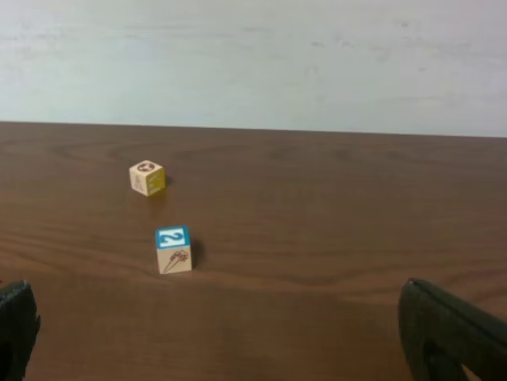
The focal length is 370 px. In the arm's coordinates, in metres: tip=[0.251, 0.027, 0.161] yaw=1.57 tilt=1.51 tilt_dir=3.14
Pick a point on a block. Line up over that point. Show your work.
Block: at (173, 236)
Spot straight below the gripper: below the image
Offset right in the image ~ -0.043 m
Offset up in the image ~ 0.204 m
Image right, in the arm's axes = (cos(yaw), sin(yaw)) = (cos(1.57), sin(1.57)) = (0.001, 1.000)
Image up, in the arm's axes = (-sin(yaw), cos(yaw)) = (-1.000, 0.001)
Move = offset right * image right + offset up * image up = -0.043 * (0.001, 1.000) + 0.204 * (-1.000, 0.001) = (-0.204, -0.043) m
Goal = tip + move = (0.251, 0.027) + (-0.204, -0.043) = (0.047, -0.016) m
Length of the move = sqrt((-0.204)**2 + (-0.043)**2) = 0.208 m
Lined up before moving (within 0.02 m)? 0.208 >= 0.02, so no
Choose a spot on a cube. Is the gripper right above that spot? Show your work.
Cube: at (147, 173)
Spot straight below the gripper: below the image
Offset right in the image ~ -0.083 m
Offset up in the image ~ 0.321 m
Image right, in the arm's axes = (cos(yaw), sin(yaw)) = (cos(1.57), sin(1.57)) = (0.001, 1.000)
Image up, in the arm's axes = (-sin(yaw), cos(yaw)) = (-1.000, 0.001)
Move = offset right * image right + offset up * image up = -0.083 * (0.001, 1.000) + 0.321 * (-1.000, 0.001) = (-0.321, -0.083) m
Goal = tip + move = (0.251, 0.027) + (-0.321, -0.083) = (-0.070, -0.056) m
Length of the move = sqrt((-0.321)**2 + (-0.083)**2) = 0.332 m
Lined up (within 0.02 m)? 0.332 >= 0.02, so no
